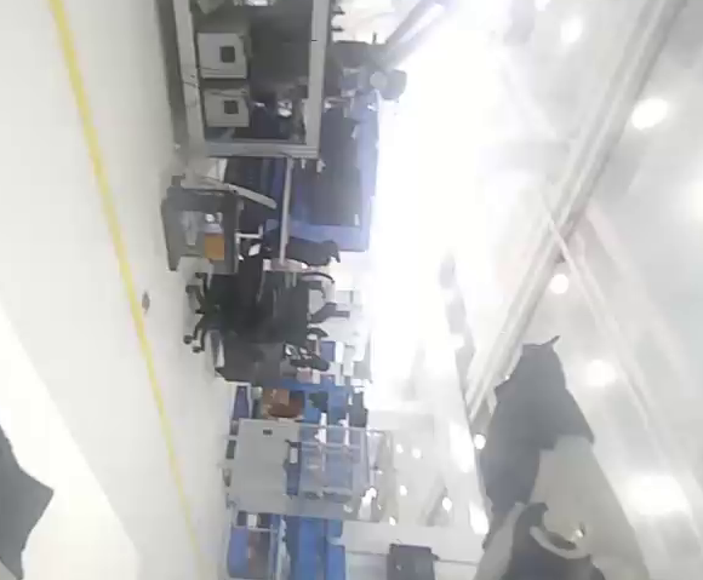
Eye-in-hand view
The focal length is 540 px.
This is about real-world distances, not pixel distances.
- What's the distance between pixel (636, 309) and pixel (686, 375)? No need to be exact.
- Roughly 0.6 m.
- Could you check if pixel (636, 309) is closer to the camera than 3 m? Write 1 for yes and 0 for no.
- 0
- Compute the depth difference, pixel (576, 93) minus pixel (668, 448). No need to be exact.
- Roughly 1.3 m.
- Report the depth value at pixel (474, 230). No need to be exact.
- Roughly 5.5 m.
- What is the distance between pixel (576, 93) and pixel (668, 448), measured point to point? No need to be exact.
- Roughly 3.0 m.
- What's the camera's distance to pixel (686, 375)? No need to be exact.
- Roughly 4.0 m.
